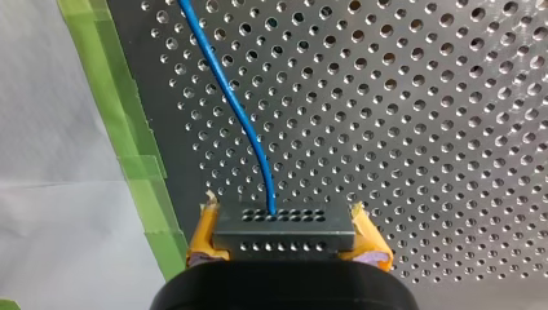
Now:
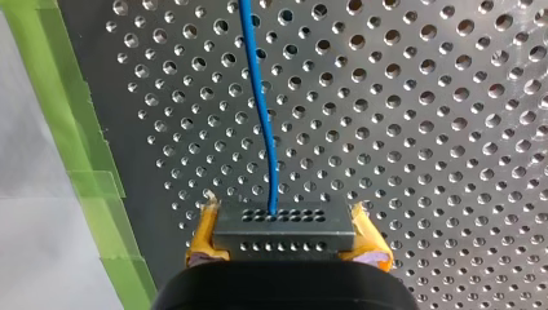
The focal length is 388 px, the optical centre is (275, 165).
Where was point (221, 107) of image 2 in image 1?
[246, 96]
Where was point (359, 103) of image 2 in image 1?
[363, 88]
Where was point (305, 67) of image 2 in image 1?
[316, 59]
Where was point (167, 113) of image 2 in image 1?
[201, 103]
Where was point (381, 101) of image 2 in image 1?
[380, 84]
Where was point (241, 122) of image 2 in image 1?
[263, 108]
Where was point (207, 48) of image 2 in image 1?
[234, 47]
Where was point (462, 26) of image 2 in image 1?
[444, 19]
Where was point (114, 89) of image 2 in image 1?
[157, 85]
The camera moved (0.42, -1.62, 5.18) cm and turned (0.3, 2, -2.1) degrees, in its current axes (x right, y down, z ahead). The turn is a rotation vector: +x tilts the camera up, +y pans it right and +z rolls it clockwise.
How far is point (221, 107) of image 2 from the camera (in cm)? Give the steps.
Match in image 1: (246, 96)
Lens distortion: small
Corrected for the turn = (246, 96) rotated by (-0.3, -2, 2.1) degrees = (235, 97)
Shift in x = 235 − 221 = 14 px
Pixels from centre = 235 − 275 = -40 px
Depth = (focal length × move right − pixels from centre × move ahead) / shift = (388 × 0.42 − (-40) × 5.18) / 14 = (162.96 − (-207.2)) / 14 = 370.16 / 14 = 26.4 cm
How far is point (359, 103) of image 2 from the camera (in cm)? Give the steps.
Match in image 1: (363, 88)
Lens distortion: small
Corrected for the turn = (363, 88) rotated by (-0.3, -2, 2.1) degrees = (351, 94)
Shift in y = 94 − 103 = -9 px, too small to triangulate
Depth by eye ≈ 25.5 cm
